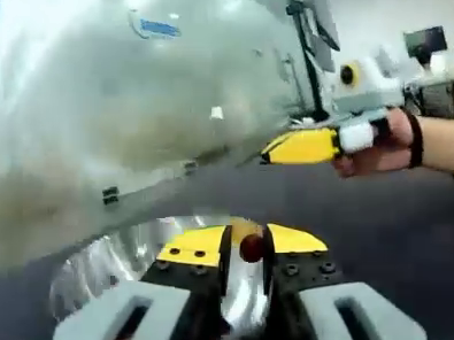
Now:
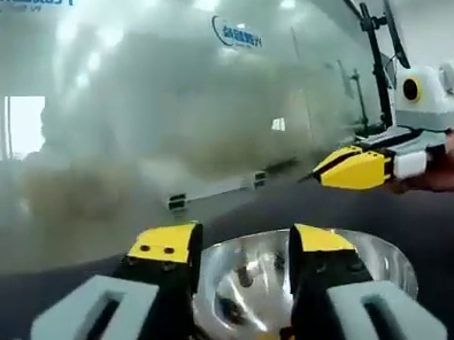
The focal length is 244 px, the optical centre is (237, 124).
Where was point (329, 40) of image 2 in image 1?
[263, 28]
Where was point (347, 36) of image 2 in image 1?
[279, 21]
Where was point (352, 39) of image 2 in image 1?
[283, 25]
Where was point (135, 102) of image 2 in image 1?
[67, 103]
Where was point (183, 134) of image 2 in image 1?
[115, 130]
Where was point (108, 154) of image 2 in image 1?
[46, 155]
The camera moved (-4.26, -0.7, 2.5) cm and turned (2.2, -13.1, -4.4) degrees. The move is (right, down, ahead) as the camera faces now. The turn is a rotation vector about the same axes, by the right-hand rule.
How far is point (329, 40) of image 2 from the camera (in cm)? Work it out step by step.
Same point in image 1: (263, 28)
Lens distortion: too large to triangulate
Estimated depth ≈ 155.9 cm
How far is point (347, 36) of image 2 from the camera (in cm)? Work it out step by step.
Same point in image 1: (279, 21)
Lens distortion: too large to triangulate
Estimated depth ≈ 198.8 cm
